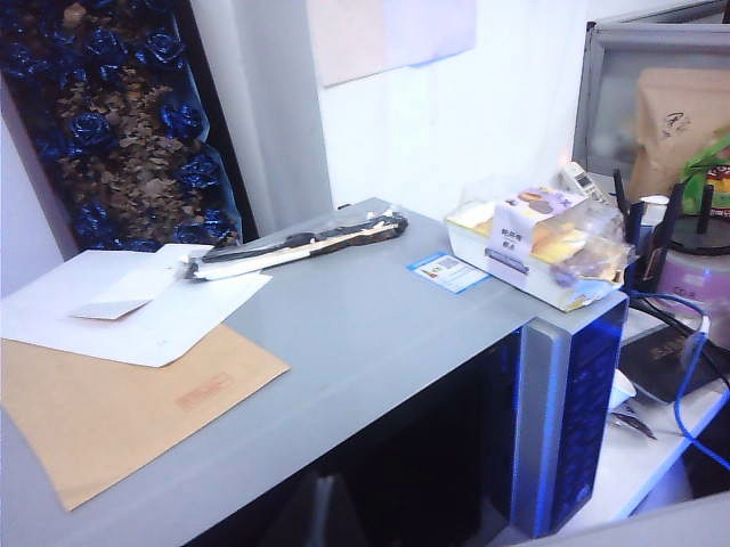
Q1. How far left or right should I steer the arm to line up with the snack box @ x=536, y=244? Tell me briefly.
A1. That's 12.8 cm to the right.

Q2. Tell me the along-axis distance from the gripper's tips to the snack box @ x=536, y=244. Tell me briefly.
A2. 28.7 cm.

